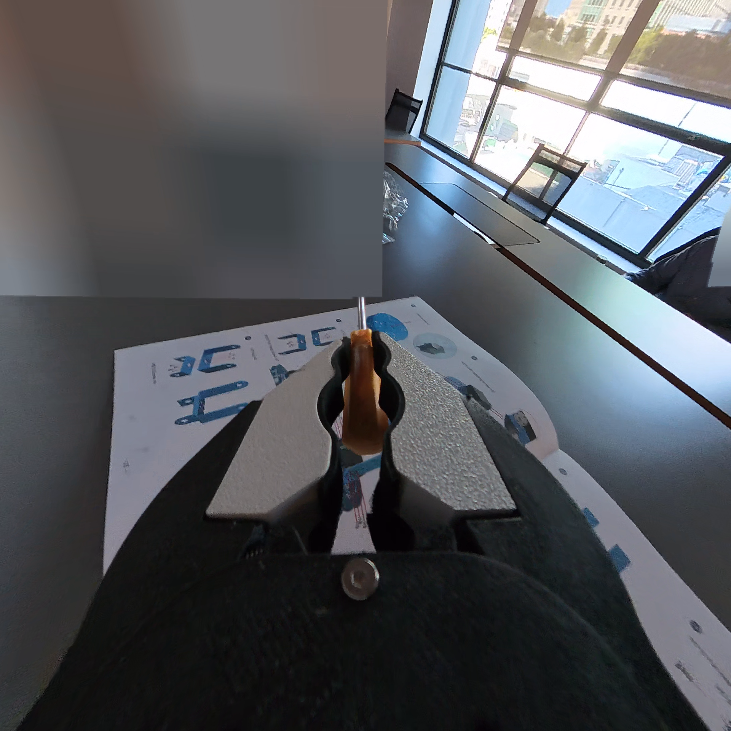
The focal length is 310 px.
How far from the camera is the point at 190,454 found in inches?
7.18

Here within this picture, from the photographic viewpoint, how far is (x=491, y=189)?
3.573 metres

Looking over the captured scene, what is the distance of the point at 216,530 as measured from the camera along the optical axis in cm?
6.1

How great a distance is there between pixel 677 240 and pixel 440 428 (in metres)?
3.724

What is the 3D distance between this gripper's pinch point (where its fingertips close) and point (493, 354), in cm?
19.8

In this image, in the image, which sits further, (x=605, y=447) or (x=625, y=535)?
(x=605, y=447)

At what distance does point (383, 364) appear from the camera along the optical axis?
0.391ft

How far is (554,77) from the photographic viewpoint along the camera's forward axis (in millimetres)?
3055

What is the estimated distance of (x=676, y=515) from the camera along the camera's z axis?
21.8 cm

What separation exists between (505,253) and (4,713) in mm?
597

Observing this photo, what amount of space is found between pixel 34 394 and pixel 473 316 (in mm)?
372

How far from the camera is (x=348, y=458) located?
0.190m

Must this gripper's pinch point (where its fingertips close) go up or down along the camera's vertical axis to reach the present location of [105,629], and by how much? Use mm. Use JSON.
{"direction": "down", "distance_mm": 54}

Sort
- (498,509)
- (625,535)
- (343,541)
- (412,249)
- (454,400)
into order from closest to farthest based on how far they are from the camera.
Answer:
(498,509), (454,400), (343,541), (625,535), (412,249)

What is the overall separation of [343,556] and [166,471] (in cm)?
16.4

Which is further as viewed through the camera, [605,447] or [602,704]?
[605,447]

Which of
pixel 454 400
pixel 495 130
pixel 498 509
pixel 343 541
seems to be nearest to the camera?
pixel 498 509

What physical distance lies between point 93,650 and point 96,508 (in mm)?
160

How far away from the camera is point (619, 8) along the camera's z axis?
2.537 m

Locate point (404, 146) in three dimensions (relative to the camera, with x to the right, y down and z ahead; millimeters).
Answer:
(101, -574, 804)

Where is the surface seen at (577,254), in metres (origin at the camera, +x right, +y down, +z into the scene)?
(0.357, -0.188, 0.517)

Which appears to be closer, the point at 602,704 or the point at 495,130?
the point at 602,704

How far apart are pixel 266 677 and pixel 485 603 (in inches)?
1.28

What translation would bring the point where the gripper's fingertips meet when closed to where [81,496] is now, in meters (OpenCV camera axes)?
(-0.152, 0.084, 0.013)

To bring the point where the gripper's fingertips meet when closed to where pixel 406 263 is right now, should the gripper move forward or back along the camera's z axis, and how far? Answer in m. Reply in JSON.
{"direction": "forward", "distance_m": 0.245}

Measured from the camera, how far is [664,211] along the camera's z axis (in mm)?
2589

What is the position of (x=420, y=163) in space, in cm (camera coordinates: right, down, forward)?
(13.1, -47.6, 72.4)
